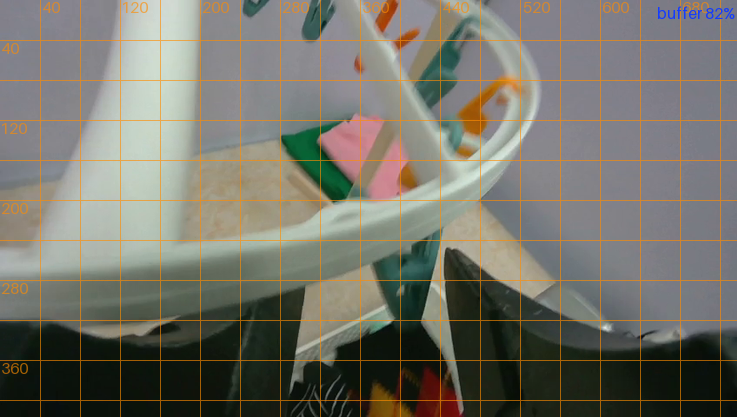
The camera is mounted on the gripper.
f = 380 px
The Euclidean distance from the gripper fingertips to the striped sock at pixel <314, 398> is 35.9 centimeters.
